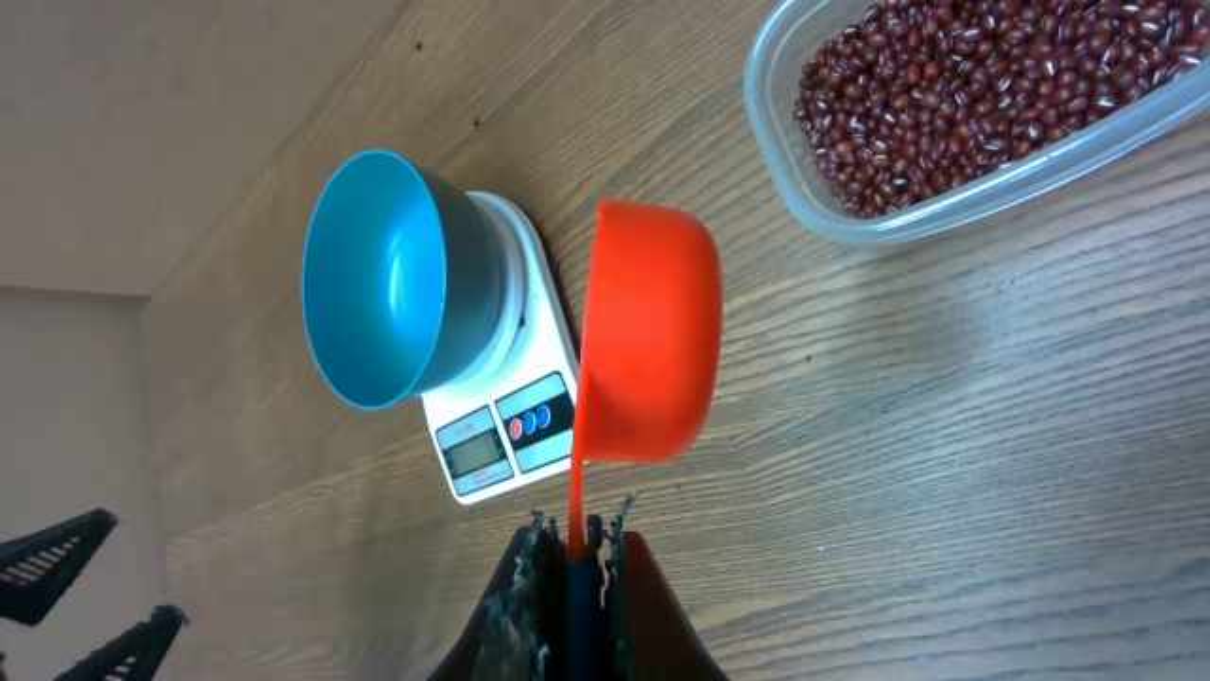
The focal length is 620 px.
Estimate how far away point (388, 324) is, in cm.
46.8
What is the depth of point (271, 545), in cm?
69.3
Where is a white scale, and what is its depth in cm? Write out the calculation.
Pixel: (501, 409)
Edge pixels: (488, 497), (518, 209)
Apparent size = √((518 - 488)² + (497 - 209)²) = 290 px
Real size ≈ 20.9 cm
Distance from the camera = focal length · real size / apparent size = 620 · 20.9 / 290 = 44.7 cm
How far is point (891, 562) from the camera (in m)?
0.30
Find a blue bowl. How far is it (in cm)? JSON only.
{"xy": [401, 256], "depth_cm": 46.6}
